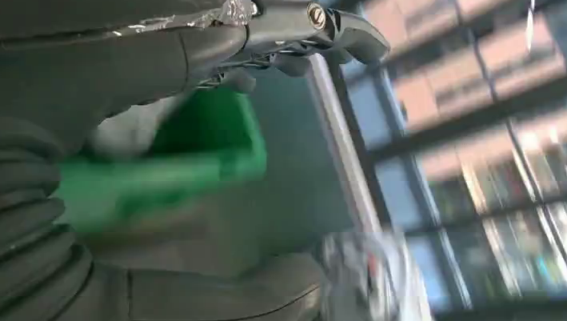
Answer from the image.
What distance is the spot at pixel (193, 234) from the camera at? ~34.0 centimeters
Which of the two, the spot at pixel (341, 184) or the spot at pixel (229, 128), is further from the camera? the spot at pixel (341, 184)
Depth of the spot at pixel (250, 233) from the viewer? ~43.9 centimeters
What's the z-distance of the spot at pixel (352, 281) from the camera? ~43.9 centimeters
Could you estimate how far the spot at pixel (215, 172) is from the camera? ~27.8 centimeters
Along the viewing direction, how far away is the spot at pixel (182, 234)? ~33.0 centimeters
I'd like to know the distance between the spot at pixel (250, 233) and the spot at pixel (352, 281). ~14.2 centimeters
